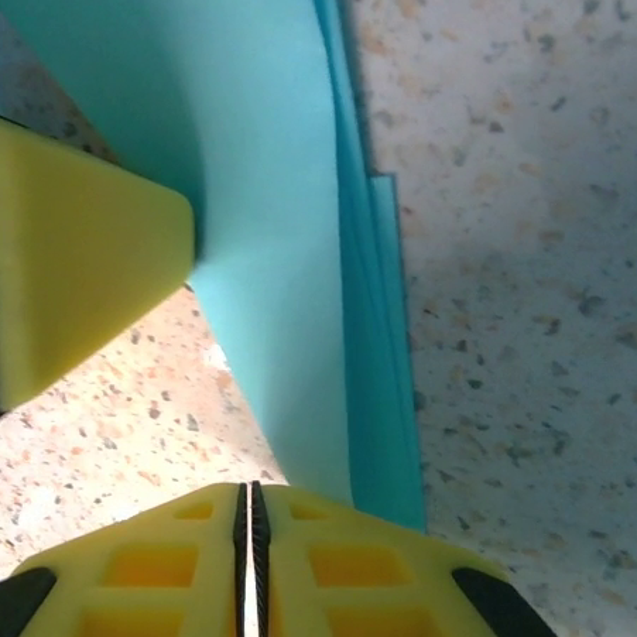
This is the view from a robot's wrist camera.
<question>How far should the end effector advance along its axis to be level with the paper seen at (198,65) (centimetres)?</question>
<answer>2.6</answer>
